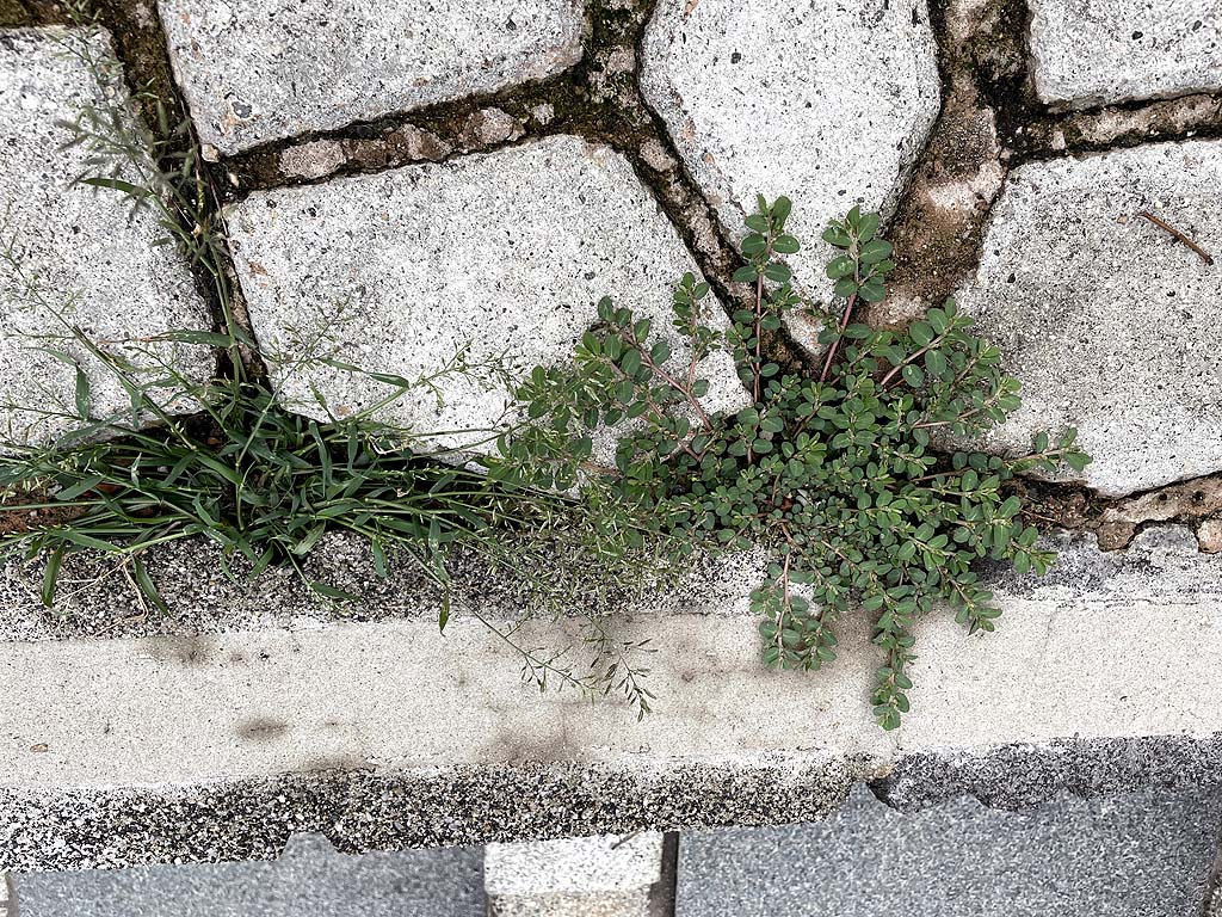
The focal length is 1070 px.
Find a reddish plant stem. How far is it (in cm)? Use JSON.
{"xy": [758, 334], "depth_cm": 34.0}
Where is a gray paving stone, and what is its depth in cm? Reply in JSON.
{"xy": [458, 276], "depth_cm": 34.0}
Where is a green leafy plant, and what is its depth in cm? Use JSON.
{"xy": [802, 451], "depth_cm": 34.1}
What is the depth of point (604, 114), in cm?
33.5
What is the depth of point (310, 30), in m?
0.314
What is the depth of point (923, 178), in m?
0.342
